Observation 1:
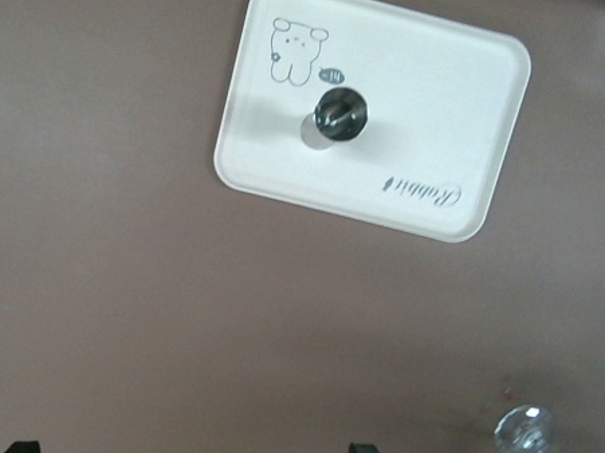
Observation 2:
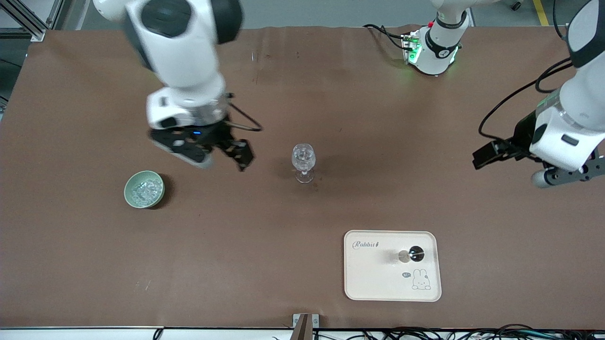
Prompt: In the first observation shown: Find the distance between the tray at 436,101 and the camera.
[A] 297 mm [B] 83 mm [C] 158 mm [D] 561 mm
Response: [D] 561 mm

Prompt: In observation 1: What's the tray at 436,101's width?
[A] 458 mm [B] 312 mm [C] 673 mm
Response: [B] 312 mm

